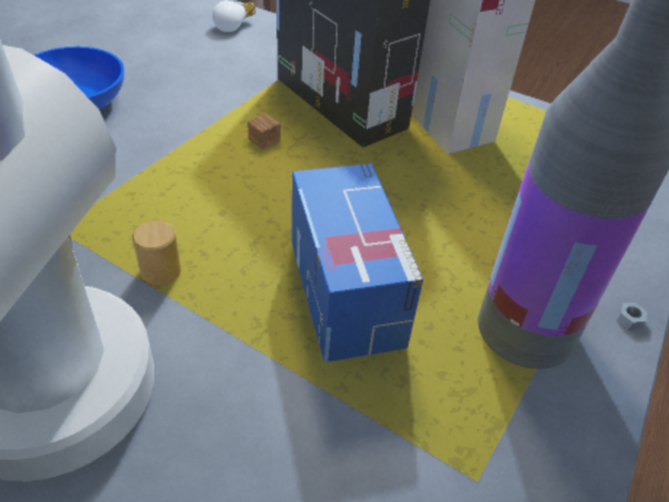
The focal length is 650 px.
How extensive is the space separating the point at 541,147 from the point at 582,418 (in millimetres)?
198

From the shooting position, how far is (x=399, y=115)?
66.1 centimetres

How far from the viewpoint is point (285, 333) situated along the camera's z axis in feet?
1.600

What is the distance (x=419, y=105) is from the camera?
682 millimetres

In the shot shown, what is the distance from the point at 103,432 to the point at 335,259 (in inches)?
7.05

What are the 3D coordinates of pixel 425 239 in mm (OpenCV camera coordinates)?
(80, -10, 568)

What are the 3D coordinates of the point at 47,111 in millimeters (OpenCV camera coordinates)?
(-136, -66, 312)

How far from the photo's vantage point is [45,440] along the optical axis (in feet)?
1.250

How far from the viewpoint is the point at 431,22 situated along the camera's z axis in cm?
62.1

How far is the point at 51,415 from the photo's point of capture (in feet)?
1.287

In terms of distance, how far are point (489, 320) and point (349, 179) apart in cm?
14.9

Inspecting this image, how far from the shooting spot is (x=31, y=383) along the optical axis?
0.375m

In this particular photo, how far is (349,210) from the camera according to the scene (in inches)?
18.65

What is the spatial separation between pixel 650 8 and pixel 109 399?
1.210 feet

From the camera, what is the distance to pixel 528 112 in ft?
2.370

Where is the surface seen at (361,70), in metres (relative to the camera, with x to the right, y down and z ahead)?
(0.025, -0.168, 0.606)

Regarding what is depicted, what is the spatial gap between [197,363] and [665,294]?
383 millimetres
